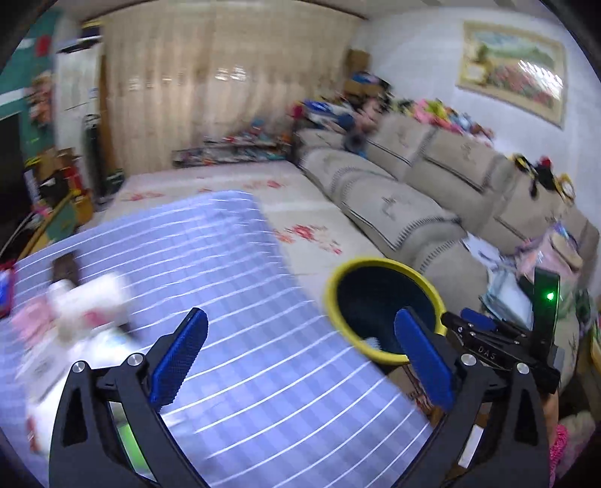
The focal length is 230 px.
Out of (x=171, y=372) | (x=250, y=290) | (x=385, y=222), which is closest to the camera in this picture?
(x=171, y=372)

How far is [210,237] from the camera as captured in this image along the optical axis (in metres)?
0.366

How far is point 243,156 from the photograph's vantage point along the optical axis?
225.0 cm

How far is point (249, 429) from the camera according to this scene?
15.9cm

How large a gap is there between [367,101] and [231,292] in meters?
2.520

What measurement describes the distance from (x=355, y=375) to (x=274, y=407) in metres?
0.093

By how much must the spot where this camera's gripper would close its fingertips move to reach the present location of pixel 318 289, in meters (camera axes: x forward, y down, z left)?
(0.871, 0.148, -0.087)

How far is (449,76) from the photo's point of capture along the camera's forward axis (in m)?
1.253

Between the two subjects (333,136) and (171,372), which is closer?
(171,372)

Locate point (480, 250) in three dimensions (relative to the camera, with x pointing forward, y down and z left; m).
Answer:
(0.866, 0.013, -0.880)

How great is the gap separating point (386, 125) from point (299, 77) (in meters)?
1.252

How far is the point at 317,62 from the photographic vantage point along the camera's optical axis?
2.098m

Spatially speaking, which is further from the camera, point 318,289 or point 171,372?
point 318,289

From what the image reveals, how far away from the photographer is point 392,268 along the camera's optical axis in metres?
0.450

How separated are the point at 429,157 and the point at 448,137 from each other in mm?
229

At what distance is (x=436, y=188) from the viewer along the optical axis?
1.373 metres

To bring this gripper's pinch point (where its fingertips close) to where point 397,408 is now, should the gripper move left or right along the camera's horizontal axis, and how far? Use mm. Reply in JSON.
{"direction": "right", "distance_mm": 106}

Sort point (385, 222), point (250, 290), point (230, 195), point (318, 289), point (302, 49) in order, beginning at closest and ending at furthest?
point (250, 290) → point (230, 195) → point (318, 289) → point (385, 222) → point (302, 49)

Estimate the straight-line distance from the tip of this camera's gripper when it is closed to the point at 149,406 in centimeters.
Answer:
9.7

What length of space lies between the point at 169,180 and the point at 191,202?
1.785 metres

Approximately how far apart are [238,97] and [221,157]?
0.779 m

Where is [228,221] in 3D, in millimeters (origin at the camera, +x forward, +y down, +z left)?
(403, -47, 125)

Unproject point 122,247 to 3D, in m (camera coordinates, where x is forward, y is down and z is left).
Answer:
(0.308, 0.000, 0.297)

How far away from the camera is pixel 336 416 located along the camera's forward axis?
0.178m

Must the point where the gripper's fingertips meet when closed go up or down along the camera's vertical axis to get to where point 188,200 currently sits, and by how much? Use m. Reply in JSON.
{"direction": "up", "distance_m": 0.127}

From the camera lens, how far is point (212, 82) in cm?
194.7

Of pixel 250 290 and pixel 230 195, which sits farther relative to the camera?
pixel 230 195
